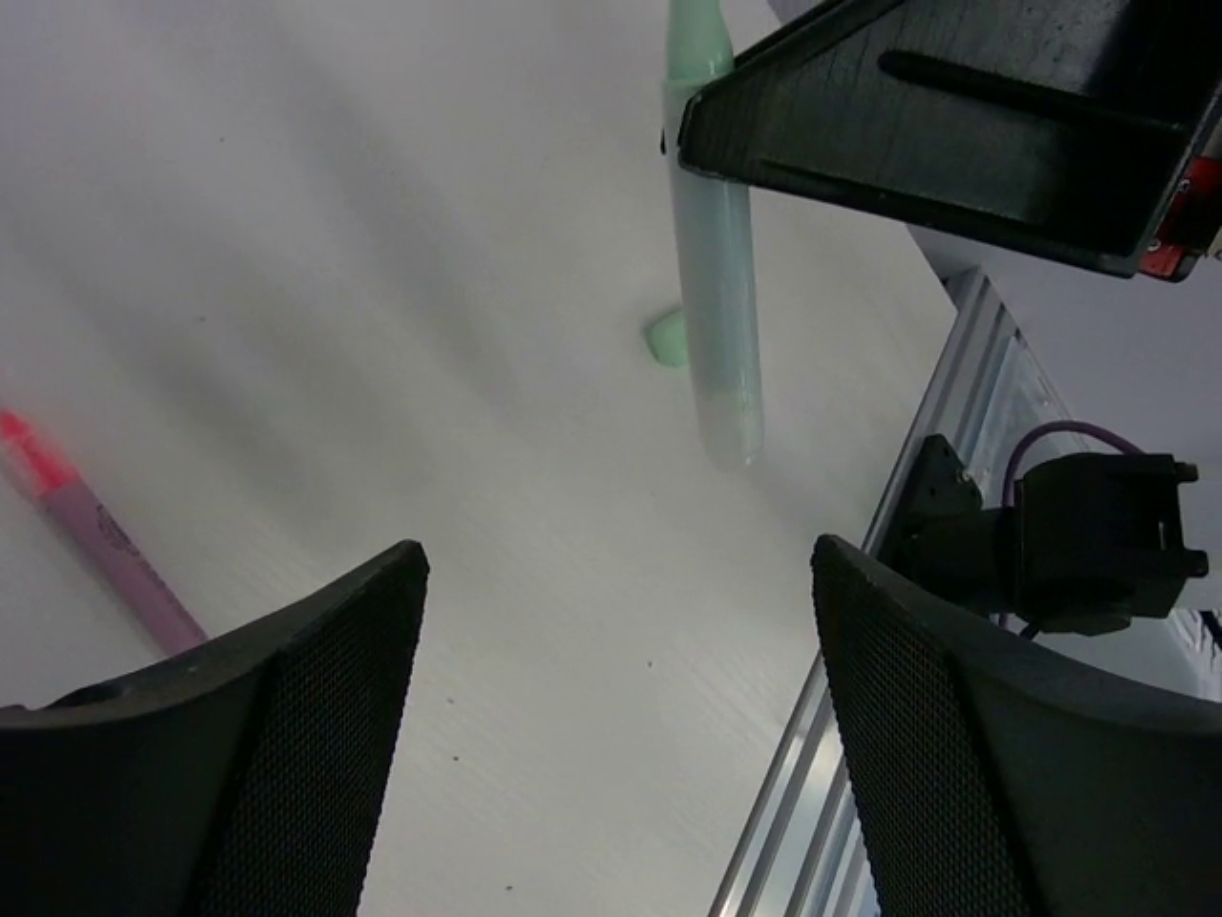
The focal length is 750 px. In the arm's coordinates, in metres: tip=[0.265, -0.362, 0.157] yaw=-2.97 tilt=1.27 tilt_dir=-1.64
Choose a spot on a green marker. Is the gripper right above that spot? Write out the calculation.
Green marker: at (711, 209)
Spot straight below the gripper: (362, 617)
Gap right in the image ≈ -0.002 m
Gap up in the image ≈ 0.059 m
Image right, in the arm's axes = (cos(yaw), sin(yaw)) = (cos(-2.97), sin(-2.97)) = (-0.985, -0.171)
Image up, in the arm's axes = (-sin(yaw), cos(yaw)) = (0.171, -0.985)
Move = gap right × image right + gap up × image up = -0.002 × (-0.985, -0.171) + 0.059 × (0.171, -0.985) = (0.012, -0.058) m
Target = tip + move = (0.265, -0.362) + (0.012, -0.058) = (0.277, -0.420) m
Length of the move = √(0.012² + (-0.058)²) = 0.059 m
Lined up (within 0.02 m)? 0.059 ≥ 0.02, so no
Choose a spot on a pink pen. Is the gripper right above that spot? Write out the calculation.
Pink pen: at (52, 482)
Spot straight below the gripper: (362, 617)
Gap right in the image ≈ -0.094 m
Gap up in the image ≈ 0.032 m
Image right, in the arm's axes = (cos(yaw), sin(yaw)) = (cos(-2.97), sin(-2.97)) = (-0.985, -0.171)
Image up, in the arm's axes = (-sin(yaw), cos(yaw)) = (0.171, -0.985)
Move = gap right × image right + gap up × image up = -0.094 × (-0.985, -0.171) + 0.032 × (0.171, -0.985) = (0.098, -0.015) m
Target = tip + move = (0.265, -0.362) + (0.098, -0.015) = (0.363, -0.377) m
Length of the move = √(0.098² + (-0.015)²) = 0.099 m
Lined up (within 0.02 m)? 0.099 ≥ 0.02, so no
